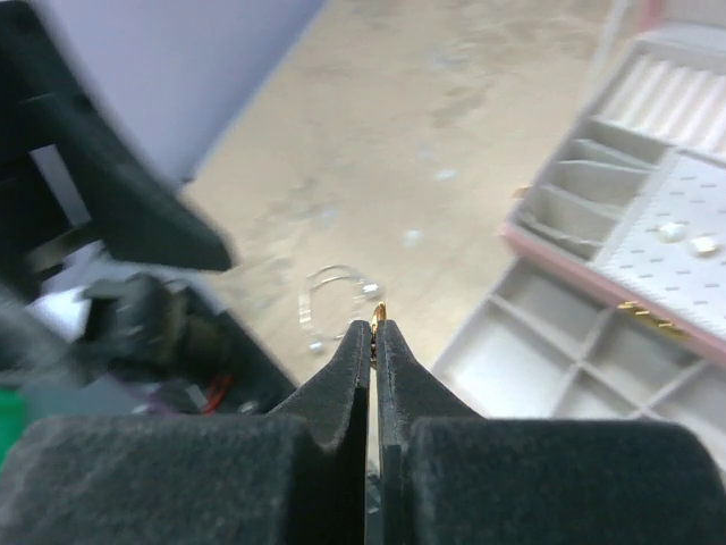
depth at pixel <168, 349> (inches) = 16.8
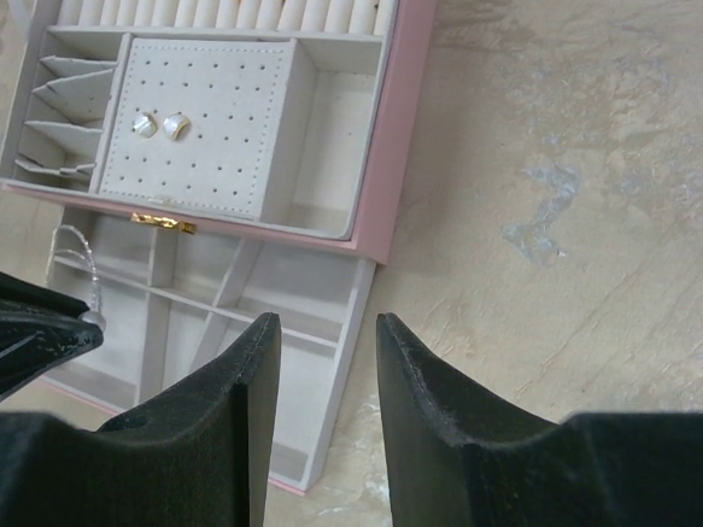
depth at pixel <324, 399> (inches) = 12.0
